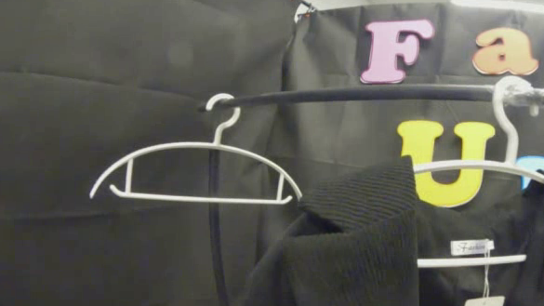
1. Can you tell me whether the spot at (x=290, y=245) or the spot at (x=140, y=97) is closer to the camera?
the spot at (x=290, y=245)
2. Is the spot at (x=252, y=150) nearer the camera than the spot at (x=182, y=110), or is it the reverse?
the spot at (x=182, y=110)
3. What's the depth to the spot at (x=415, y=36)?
approximately 1.063 meters
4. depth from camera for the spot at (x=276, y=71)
approximately 1.346 meters
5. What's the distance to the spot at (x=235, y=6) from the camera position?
approximately 1.197 meters
